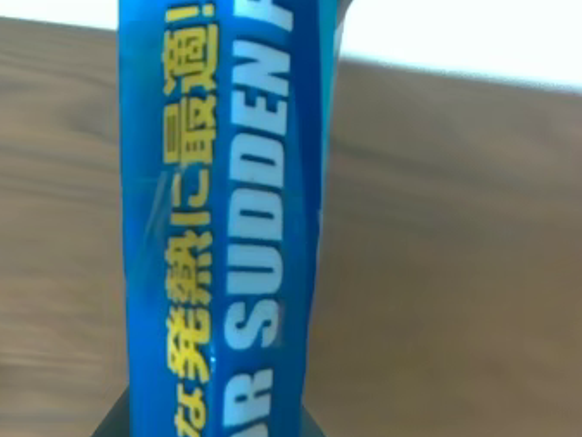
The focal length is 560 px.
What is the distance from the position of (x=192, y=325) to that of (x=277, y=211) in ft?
0.051

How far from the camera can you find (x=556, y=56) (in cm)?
48.9

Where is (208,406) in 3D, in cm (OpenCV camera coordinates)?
(-0.9, 2.0, 5.9)

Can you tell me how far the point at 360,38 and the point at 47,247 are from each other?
29.1 cm

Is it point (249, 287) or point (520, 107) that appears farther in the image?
point (520, 107)

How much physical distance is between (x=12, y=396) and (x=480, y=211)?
346mm

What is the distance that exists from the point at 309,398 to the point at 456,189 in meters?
0.198

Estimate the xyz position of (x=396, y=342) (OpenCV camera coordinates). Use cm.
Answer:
(6.7, 8.1, 37.7)

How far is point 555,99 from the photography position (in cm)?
50.9

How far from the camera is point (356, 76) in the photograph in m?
0.472

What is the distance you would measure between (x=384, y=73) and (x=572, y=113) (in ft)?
0.531

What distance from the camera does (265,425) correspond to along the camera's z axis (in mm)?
62

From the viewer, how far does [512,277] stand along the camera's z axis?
42.0cm

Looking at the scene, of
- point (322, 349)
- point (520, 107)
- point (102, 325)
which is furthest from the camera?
point (520, 107)

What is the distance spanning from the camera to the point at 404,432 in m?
0.352

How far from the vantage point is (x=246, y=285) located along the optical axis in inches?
2.39

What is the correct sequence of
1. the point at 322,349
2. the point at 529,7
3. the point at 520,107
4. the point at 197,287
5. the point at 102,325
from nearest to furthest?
the point at 197,287 → the point at 102,325 → the point at 322,349 → the point at 529,7 → the point at 520,107

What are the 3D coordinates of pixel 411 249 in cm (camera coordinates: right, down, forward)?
(8.3, 2.2, 41.2)

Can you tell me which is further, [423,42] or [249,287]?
[423,42]

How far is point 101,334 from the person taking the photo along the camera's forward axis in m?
0.333

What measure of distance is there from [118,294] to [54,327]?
44 millimetres

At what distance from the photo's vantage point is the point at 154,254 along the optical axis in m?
0.061

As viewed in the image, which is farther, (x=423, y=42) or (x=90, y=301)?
(x=423, y=42)
